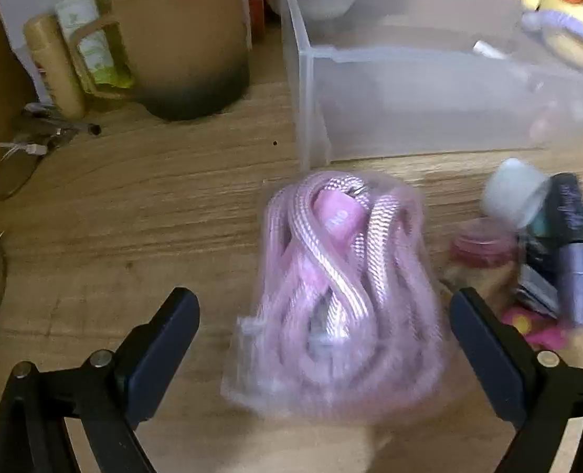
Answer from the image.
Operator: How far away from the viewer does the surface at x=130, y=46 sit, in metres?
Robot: About 0.161m.
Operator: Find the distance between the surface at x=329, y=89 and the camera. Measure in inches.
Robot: About 5.4in.
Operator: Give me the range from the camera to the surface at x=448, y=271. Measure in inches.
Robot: About 5.4in.
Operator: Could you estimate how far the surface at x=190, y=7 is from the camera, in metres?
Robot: About 0.143m.
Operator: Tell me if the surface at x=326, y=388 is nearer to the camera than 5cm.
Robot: No.
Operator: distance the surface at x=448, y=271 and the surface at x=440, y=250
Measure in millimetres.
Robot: About 21mm.
